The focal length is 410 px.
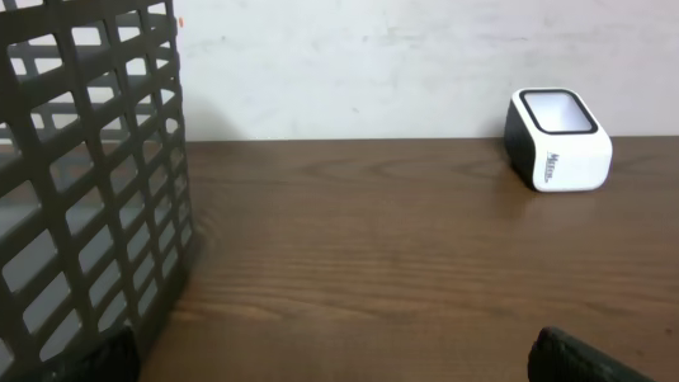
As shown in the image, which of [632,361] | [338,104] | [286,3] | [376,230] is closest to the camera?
[632,361]

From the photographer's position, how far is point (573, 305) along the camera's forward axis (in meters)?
0.329

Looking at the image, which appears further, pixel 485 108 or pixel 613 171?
pixel 485 108

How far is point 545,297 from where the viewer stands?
1.103 feet

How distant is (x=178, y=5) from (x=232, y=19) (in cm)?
7.0

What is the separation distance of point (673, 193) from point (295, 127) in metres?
0.476

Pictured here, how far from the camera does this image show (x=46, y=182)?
0.528 ft

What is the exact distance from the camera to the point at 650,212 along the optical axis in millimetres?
446

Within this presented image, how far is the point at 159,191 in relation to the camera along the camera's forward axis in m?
0.265

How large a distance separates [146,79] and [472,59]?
44.3 cm

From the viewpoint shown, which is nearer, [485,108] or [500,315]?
[500,315]

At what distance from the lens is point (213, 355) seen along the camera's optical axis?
0.287m

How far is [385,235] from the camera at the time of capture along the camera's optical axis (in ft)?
1.348

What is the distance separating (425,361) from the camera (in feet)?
0.931

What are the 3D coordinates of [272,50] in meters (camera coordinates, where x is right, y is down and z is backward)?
(-0.089, -0.185, -0.545)

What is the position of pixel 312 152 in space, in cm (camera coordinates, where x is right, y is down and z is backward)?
(-3.8, -5.3, -57.9)

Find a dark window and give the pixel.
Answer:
(561,109)

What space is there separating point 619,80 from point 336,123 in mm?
396
